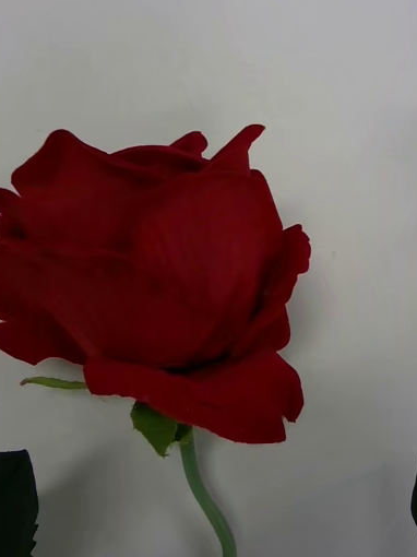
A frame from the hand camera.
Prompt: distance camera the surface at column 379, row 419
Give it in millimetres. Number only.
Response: 158

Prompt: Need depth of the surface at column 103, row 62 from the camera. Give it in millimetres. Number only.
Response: 165

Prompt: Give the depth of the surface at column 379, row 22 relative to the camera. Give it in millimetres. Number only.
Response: 189

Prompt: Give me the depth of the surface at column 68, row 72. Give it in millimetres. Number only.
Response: 162

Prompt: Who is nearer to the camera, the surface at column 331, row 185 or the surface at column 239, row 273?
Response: surface at column 239, row 273

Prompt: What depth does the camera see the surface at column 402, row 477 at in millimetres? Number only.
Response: 155

